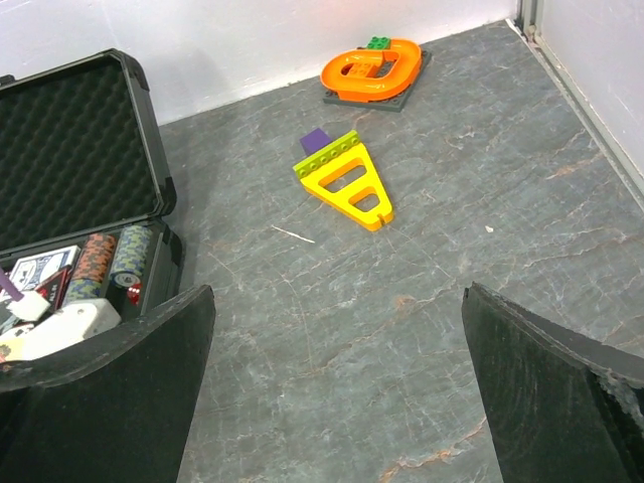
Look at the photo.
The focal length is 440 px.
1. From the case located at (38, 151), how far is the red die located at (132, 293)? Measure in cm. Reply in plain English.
25.4 centimetres
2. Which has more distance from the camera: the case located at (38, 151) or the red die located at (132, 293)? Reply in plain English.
It's the case.
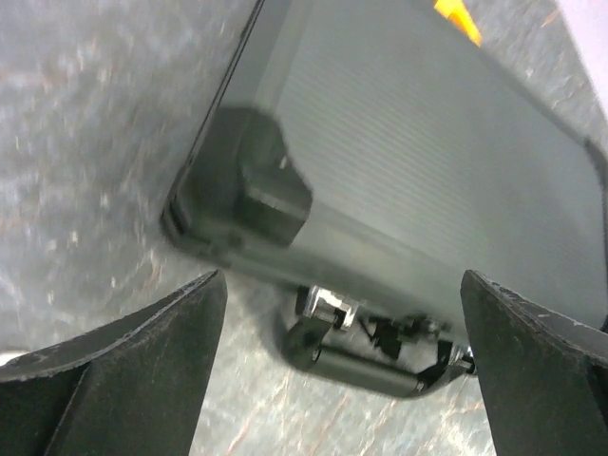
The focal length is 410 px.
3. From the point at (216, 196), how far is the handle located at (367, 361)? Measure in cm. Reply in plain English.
17.1 centimetres
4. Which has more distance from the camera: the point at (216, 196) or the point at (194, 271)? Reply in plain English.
It's the point at (194, 271).
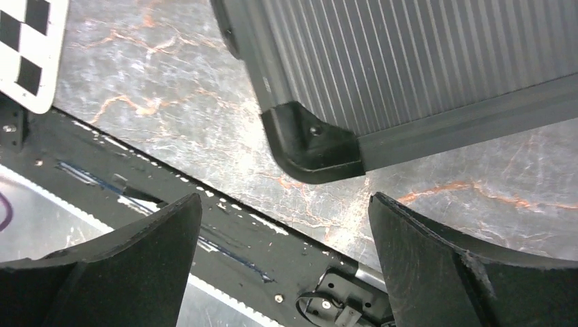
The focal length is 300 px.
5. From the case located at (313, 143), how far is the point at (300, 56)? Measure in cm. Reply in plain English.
4.6 centimetres
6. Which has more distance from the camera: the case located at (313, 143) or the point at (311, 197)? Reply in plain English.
It's the point at (311, 197).
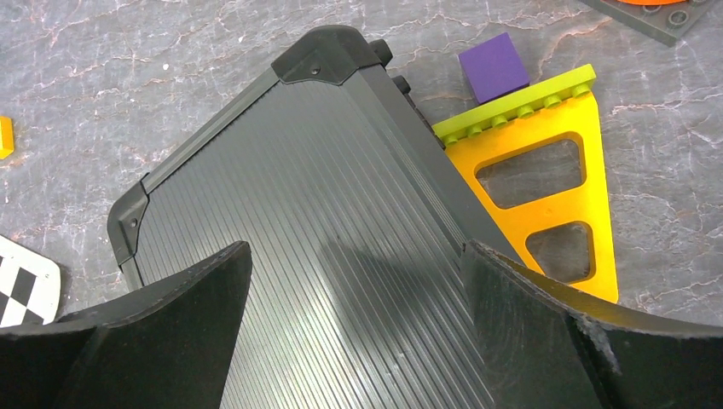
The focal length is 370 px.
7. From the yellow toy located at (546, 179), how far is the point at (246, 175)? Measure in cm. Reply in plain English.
18.5 centimetres
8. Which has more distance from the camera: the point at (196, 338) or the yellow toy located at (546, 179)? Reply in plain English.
It's the yellow toy located at (546, 179).
